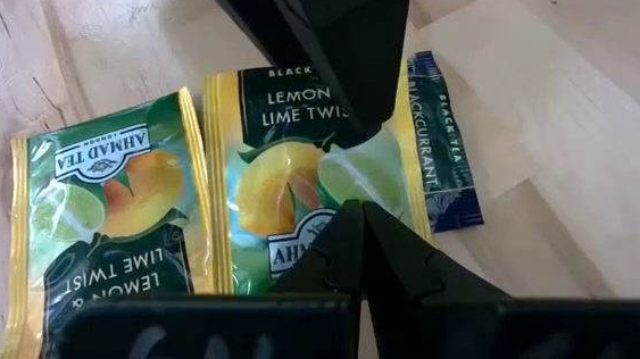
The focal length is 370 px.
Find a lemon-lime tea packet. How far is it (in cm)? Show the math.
Pixel: (111, 238)
Opposite edges: (10, 256), (207, 196)
Span in pixels = √((207 − 10)² + (256 − 196)²) = 206 px
True span ≈ 6.4 cm
Depth = focal length × true span ÷ span in pixels = 370 × 6.4 ÷ 206 = 11.5 cm
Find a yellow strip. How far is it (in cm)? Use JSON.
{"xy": [190, 124], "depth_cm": 12.1}
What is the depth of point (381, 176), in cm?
10.8
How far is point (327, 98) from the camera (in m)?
0.12
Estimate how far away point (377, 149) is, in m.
0.11
